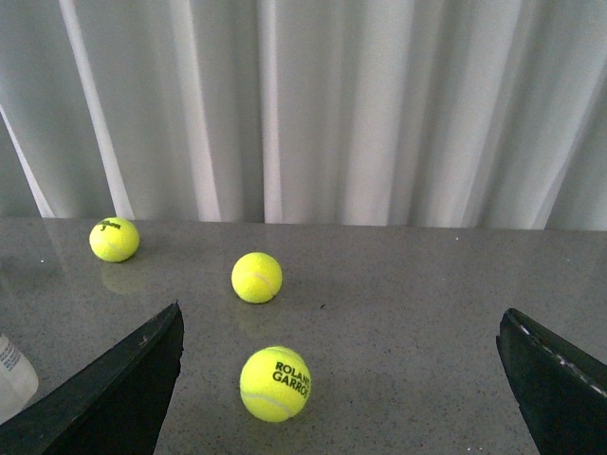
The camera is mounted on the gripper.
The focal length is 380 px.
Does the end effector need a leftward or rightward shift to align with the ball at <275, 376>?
left

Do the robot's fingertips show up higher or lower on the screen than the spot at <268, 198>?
lower

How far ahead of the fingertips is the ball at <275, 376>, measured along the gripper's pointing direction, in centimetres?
15.4 centimetres

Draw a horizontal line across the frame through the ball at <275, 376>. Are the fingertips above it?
yes

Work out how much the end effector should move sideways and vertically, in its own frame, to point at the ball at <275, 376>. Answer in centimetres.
3.4 centimetres to the left; 21.5 centimetres down

